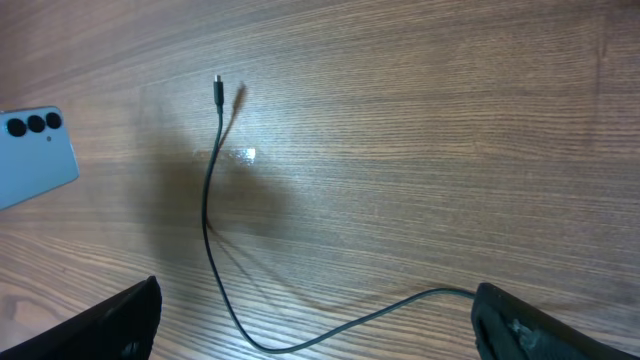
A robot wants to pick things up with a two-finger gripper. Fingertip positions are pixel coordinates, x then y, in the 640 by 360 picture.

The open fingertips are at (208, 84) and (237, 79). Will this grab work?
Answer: Yes

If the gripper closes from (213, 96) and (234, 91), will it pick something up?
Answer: Yes

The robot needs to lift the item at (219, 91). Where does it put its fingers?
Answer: [[206, 92], [241, 100]]

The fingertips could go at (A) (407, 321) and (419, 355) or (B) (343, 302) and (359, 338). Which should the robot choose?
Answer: B

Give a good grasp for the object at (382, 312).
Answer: [[345, 305], [357, 336]]

